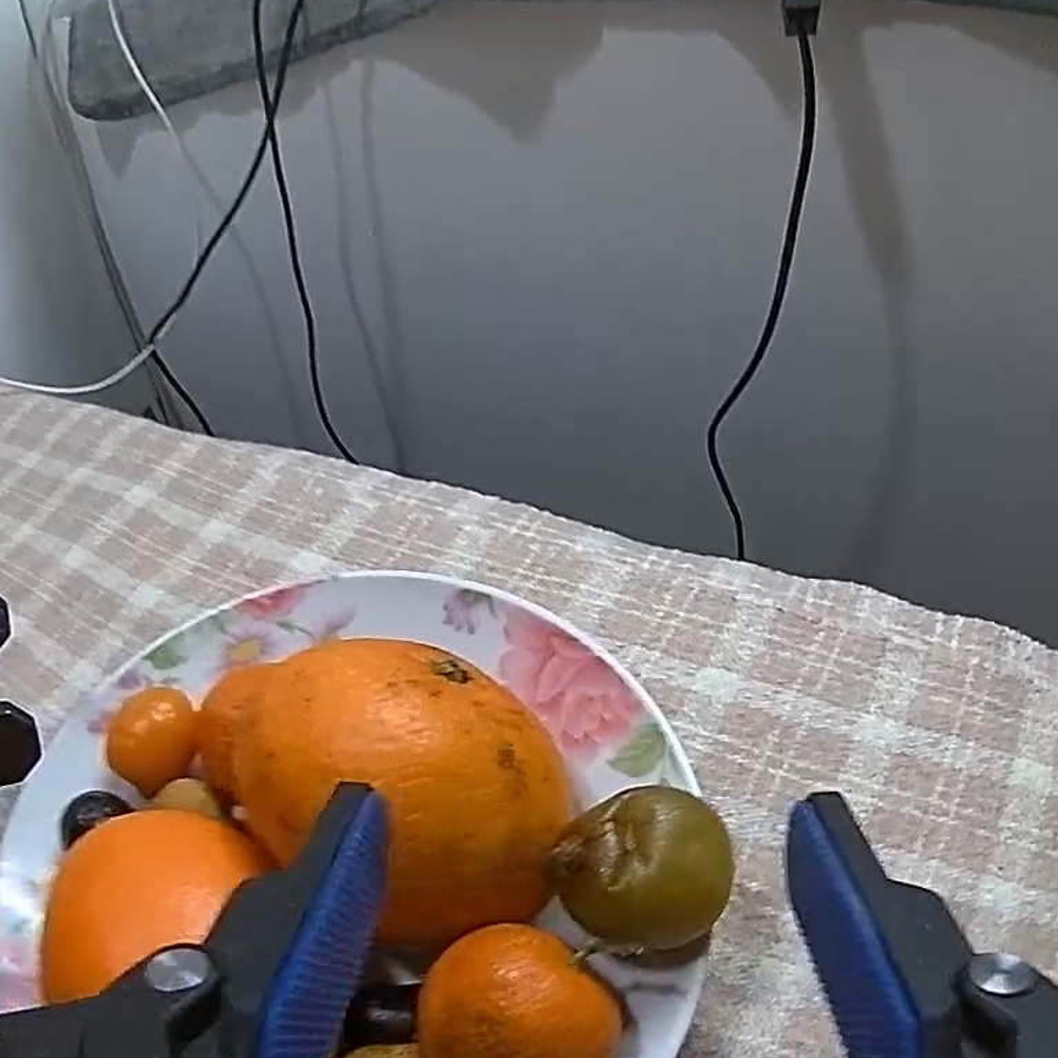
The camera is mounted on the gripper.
In terms of width, is the greenish-brown fruit seen at (x=645, y=868) smaller than 6 cm?
Answer:
Yes.
The floral plate seen at (x=576, y=685) doesn't move, so does the tangerine seen at (x=521, y=1017) have to travel farther from the camera or closer to the camera to get to it?
Answer:
farther
Within the camera frame, is the floral plate seen at (x=576, y=685) situated up or down from the greenish-brown fruit seen at (x=645, y=868)?
Answer:
up
